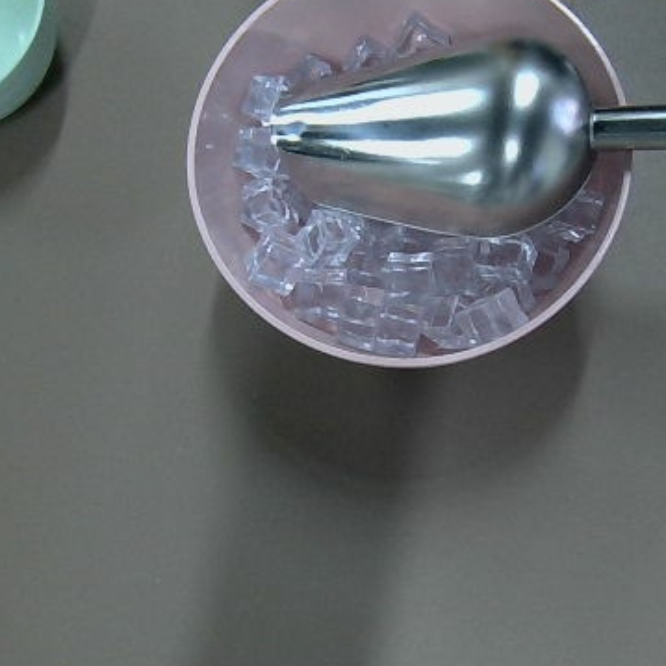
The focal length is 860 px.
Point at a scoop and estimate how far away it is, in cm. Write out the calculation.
Location: (475, 140)
Edge pixels: (532, 42), (568, 199)
Size in pixels = √((568 − 532)² + (199 − 42)²) = 161 px
Physical size ≈ 6.9 cm
Depth = focal length × physical size ÷ size in pixels = 860 × 6.9 ÷ 161 = 36.9 cm
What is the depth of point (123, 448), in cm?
45.6
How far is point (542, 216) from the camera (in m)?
0.377
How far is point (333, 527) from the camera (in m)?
0.445
